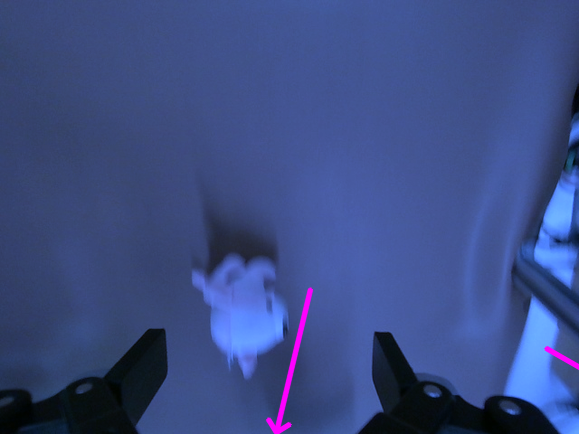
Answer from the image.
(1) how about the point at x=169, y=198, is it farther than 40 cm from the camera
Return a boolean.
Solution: True
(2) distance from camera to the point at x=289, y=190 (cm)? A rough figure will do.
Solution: 55
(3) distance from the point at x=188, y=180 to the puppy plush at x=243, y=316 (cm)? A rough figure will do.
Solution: 23
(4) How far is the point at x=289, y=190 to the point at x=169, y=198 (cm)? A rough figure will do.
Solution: 19
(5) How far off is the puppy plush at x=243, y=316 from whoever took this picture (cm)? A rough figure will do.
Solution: 49
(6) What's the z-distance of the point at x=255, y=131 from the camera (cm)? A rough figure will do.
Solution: 52
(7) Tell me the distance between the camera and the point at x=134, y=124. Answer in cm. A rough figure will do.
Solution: 51
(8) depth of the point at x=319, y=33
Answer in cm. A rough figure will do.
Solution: 46
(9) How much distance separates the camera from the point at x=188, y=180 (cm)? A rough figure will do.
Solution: 55
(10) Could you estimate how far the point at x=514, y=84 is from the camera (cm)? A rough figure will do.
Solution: 48
